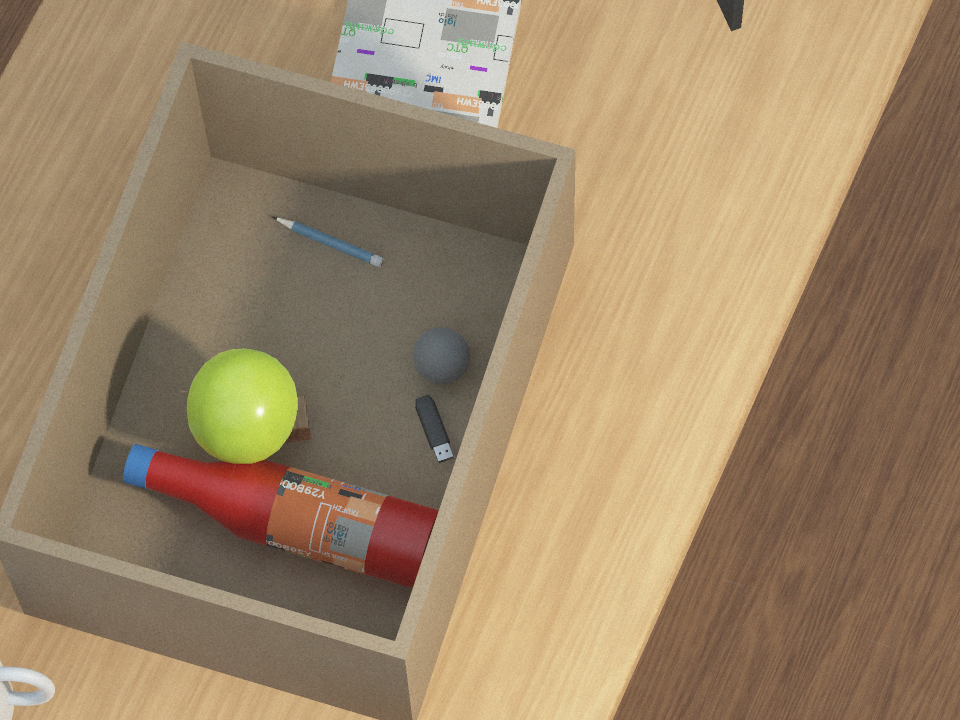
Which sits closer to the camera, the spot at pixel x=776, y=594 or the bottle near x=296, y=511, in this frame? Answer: the bottle near x=296, y=511
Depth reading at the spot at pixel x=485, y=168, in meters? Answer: approx. 2.6 m
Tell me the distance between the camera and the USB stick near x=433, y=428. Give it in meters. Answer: approx. 2.6 m
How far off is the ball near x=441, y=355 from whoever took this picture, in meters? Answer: approx. 2.6 m
